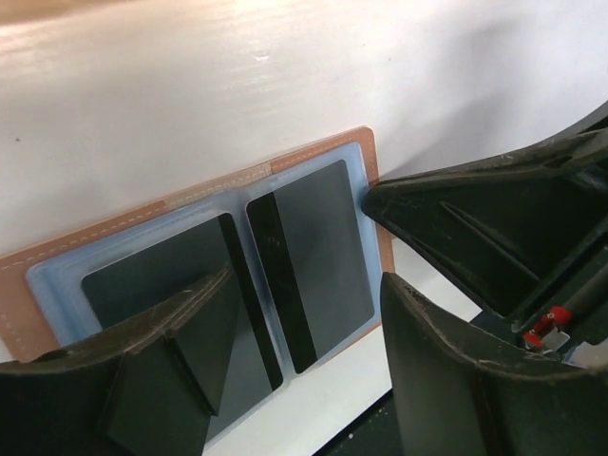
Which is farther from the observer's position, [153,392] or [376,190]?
[376,190]

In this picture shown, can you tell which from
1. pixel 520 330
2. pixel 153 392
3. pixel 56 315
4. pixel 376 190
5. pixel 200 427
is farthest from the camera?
pixel 376 190

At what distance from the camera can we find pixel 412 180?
0.596 feet

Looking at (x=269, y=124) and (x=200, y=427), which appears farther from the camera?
(x=269, y=124)

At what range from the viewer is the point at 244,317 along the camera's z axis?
0.574ft

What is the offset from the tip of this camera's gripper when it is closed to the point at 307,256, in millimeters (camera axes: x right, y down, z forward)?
(0, -5, 40)

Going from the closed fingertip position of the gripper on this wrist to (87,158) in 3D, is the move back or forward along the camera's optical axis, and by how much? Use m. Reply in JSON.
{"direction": "back", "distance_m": 0.020}

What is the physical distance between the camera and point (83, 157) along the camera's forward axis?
0.13 meters

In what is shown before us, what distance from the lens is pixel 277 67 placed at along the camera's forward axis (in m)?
0.16

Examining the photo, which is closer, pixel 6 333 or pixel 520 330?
pixel 6 333

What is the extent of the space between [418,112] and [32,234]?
17.5 centimetres

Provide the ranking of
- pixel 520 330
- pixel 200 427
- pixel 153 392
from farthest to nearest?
pixel 520 330 > pixel 200 427 > pixel 153 392

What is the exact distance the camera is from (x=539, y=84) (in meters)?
0.27

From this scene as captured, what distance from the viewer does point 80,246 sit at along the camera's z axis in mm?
133

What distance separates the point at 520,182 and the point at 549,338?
0.201 feet

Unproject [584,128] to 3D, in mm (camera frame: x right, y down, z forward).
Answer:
(114, -40, 162)

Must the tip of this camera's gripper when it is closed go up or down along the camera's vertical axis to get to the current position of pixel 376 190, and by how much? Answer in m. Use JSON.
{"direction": "up", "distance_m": 0.036}

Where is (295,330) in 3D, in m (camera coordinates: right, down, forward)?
(-0.004, 0.048, 0.194)

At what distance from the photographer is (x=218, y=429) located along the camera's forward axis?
181 mm

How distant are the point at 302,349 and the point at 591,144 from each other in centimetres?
14.7

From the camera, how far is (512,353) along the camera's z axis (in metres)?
0.07

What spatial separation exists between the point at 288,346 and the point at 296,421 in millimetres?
47

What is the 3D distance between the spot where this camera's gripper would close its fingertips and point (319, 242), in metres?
0.04

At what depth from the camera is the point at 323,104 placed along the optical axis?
0.18 m

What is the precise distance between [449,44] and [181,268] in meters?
0.17

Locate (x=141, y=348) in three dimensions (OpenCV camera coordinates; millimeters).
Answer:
(-31, 23, 78)

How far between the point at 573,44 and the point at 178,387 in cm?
34.1
